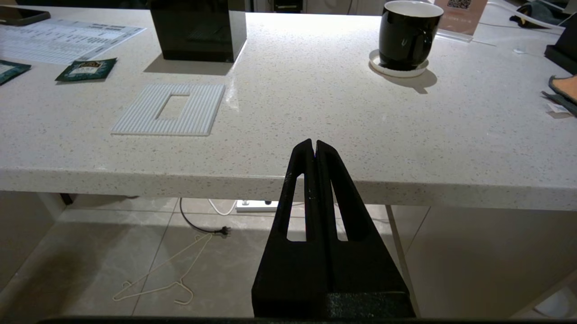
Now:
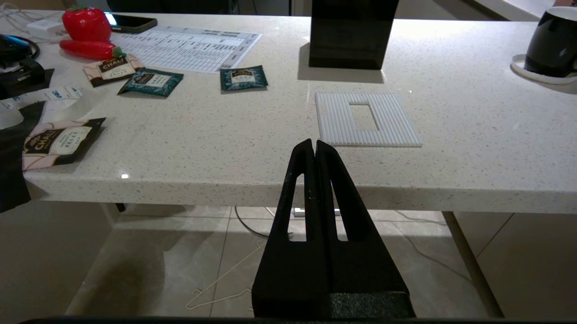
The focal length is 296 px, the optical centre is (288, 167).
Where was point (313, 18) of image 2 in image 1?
[152, 10]
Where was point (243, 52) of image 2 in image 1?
[113, 45]
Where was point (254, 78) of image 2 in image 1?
[96, 70]
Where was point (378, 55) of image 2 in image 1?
[226, 47]
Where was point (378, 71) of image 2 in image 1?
[231, 63]
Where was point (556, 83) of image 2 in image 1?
[399, 76]
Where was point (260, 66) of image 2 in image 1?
[115, 59]
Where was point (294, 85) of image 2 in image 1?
[135, 77]
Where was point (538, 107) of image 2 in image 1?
[363, 99]
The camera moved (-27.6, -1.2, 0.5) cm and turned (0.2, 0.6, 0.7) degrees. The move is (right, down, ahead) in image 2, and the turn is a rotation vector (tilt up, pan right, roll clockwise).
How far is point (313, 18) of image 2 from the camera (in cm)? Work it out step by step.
Match in image 1: (152, 10)
Lens distortion: small
Corrected for the turn = (152, 10) rotated by (-0.2, -0.6, -0.7) degrees = (147, 12)
Disparity in x = 147 - 313 = -166 px
Pixels from centre = 147 - 288 = -141 px
Depth = (focal length · move right - pixels from centre · move ahead) / disparity = (296 · (-27.6) - (-141) · 0.5) / (-166) = (-8169.6 - (-70.5)) / (-166) = -8099.1 / (-166) = 48.8 cm
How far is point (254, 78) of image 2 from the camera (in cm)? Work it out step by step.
Match in image 1: (96, 70)
Lens distortion: small
Corrected for the turn = (96, 70) rotated by (-0.2, -0.6, -0.7) degrees = (91, 73)
Disparity in x = 91 - 254 = -163 px
Pixels from centre = 91 - 288 = -197 px
Depth = (focal length · move right - pixels from centre · move ahead) / disparity = (296 · (-27.6) - (-197) · 0.5) / (-163) = (-8169.6 - (-98.5)) / (-163) = -8071.1 / (-163) = 49.5 cm
